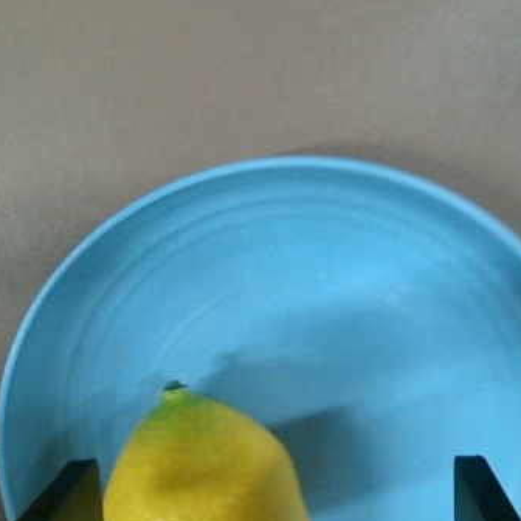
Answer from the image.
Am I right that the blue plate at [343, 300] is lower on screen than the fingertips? no
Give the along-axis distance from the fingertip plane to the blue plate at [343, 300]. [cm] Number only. 3.7
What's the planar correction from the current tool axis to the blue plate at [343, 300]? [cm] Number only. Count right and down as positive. [1.9, -3.9]
